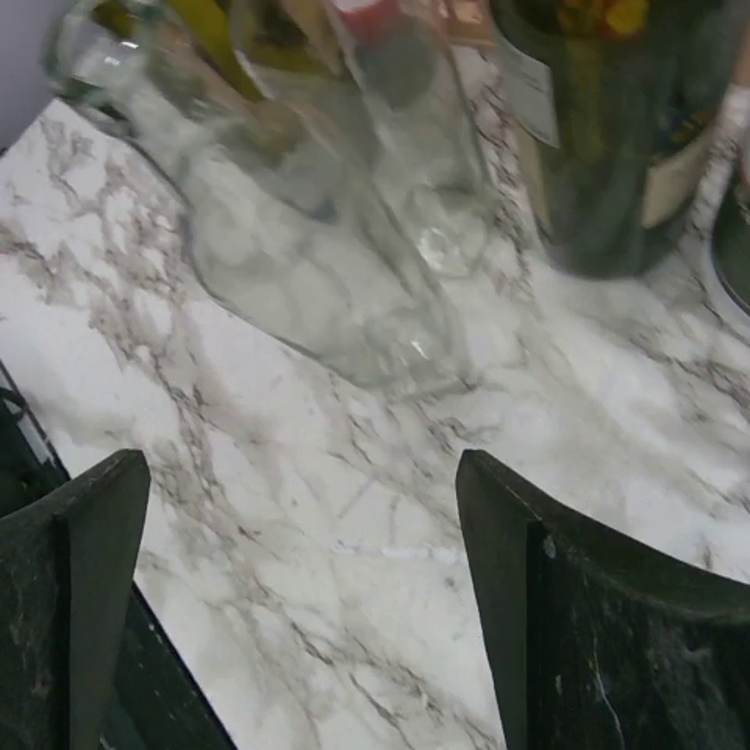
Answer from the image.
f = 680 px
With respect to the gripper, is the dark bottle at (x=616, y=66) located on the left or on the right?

right

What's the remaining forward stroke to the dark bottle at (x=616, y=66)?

approx. 100 millimetres

